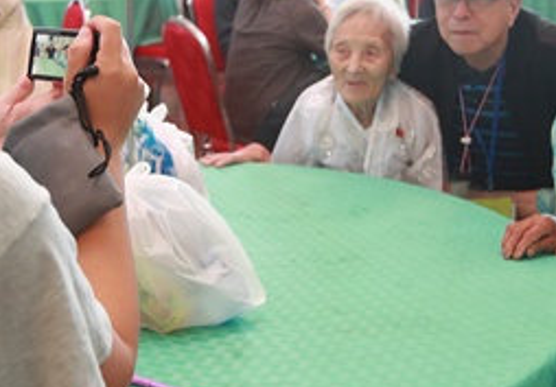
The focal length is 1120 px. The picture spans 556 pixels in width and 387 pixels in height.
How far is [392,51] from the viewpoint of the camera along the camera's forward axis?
2.66 m

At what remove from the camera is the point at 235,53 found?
4.10 meters

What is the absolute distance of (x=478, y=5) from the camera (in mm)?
2635

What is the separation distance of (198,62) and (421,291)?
6.78 ft

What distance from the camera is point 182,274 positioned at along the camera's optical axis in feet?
5.06

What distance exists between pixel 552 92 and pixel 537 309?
1143mm

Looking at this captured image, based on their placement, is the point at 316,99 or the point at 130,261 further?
the point at 316,99

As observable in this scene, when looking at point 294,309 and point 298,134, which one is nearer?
point 294,309

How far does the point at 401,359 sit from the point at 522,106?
4.39ft

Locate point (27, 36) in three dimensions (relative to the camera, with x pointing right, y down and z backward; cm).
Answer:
(-84, -53, -370)

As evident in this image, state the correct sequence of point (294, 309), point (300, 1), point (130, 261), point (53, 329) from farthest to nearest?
point (300, 1), point (294, 309), point (130, 261), point (53, 329)

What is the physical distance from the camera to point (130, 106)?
3.72ft

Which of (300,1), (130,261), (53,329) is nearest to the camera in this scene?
(53,329)

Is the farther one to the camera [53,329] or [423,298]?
[423,298]

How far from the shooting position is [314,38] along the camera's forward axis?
4.05 meters

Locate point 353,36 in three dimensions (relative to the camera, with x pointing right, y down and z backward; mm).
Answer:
(176, -369, -2636)

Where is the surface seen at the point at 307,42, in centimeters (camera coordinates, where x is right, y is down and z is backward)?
(10, -54, -403)

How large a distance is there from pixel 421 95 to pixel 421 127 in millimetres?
114

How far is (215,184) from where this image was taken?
2438mm

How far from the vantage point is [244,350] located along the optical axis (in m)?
1.52

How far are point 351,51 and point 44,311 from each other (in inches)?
75.3

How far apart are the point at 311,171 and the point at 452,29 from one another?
0.49m

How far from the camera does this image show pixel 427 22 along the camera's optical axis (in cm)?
285
